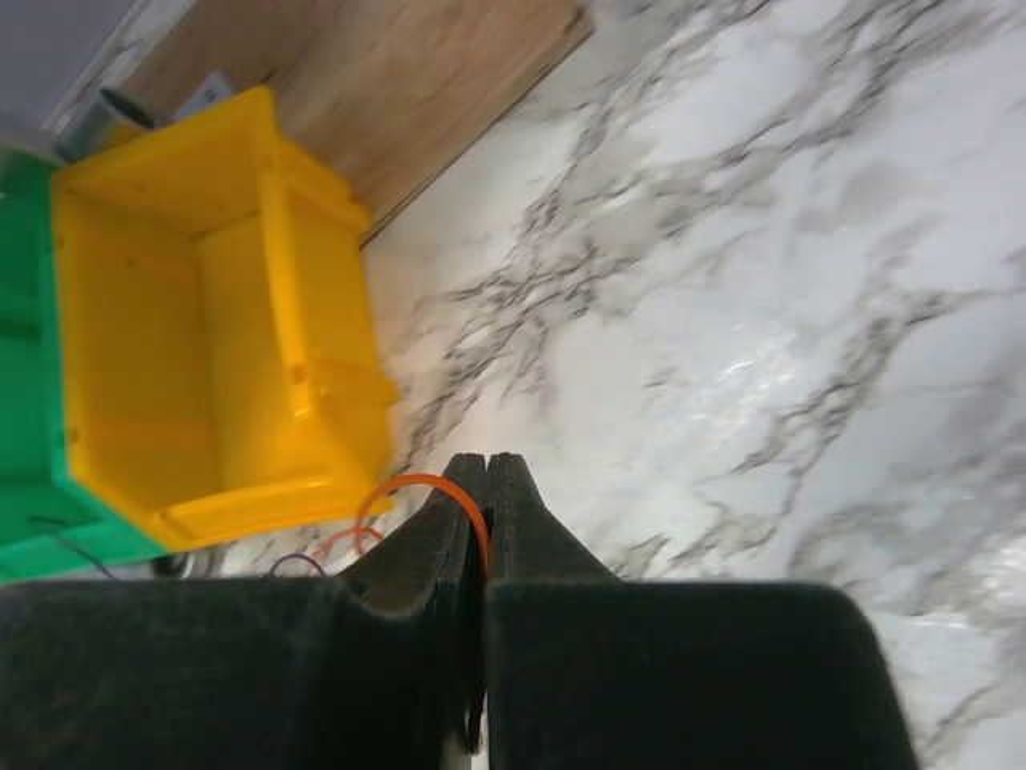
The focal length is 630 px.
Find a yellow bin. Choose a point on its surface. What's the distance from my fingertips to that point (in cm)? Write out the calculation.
Where the fingertips would meet: pixel (491, 471), depth ~ 14.9 cm
Yellow bin: pixel (230, 397), depth ~ 33.5 cm
Ahead = object depth - fingertip depth = 33.5 - 14.9 = 18.6 cm
Right of the fingertips ~ -14.8 cm
Down from the fingertips ~ -1.5 cm
Total distance = sqrt(ahead**2 + right**2 + down**2) = sqrt(18.6**2 + (-14.8)**2 + (-1.5)**2) = 23.8 cm
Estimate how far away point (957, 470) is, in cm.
22.9
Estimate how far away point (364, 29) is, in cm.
34.8
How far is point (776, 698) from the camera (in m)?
0.030
